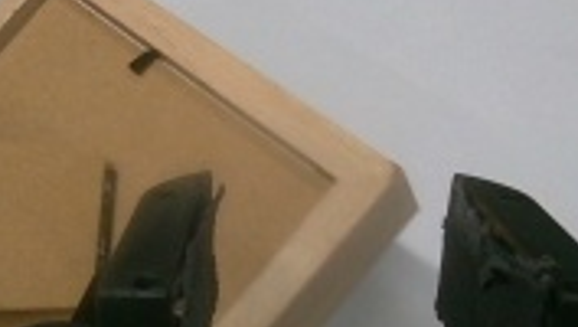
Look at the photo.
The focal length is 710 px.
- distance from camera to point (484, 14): 28 centimetres
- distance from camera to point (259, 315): 13 centimetres
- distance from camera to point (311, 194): 15 centimetres
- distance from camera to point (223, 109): 16 centimetres
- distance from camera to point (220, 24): 28 centimetres
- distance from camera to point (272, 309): 13 centimetres
